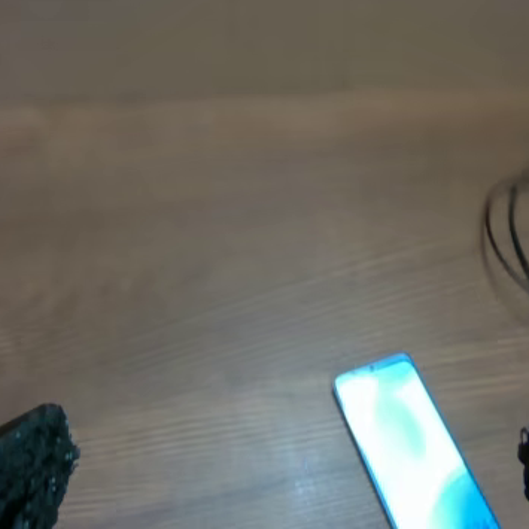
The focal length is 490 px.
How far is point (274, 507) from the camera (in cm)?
35.1
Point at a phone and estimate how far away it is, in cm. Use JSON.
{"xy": [423, 483], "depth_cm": 36.8}
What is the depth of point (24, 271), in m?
0.43
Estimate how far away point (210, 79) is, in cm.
58.2
